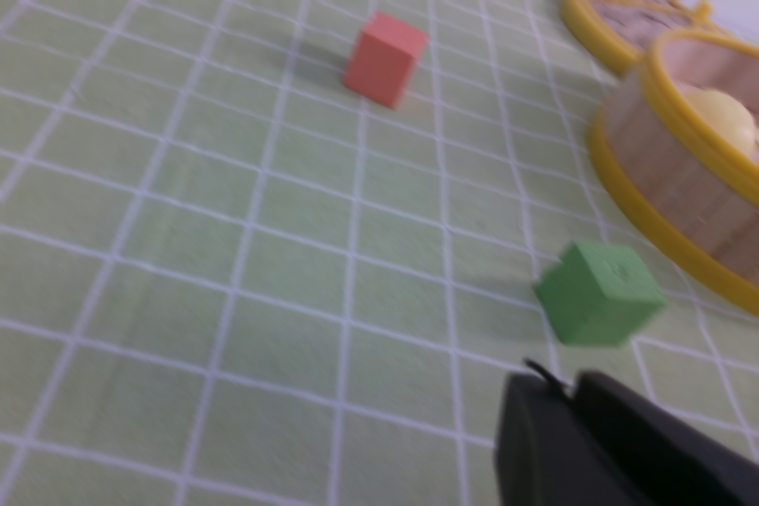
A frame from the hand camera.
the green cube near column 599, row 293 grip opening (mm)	52
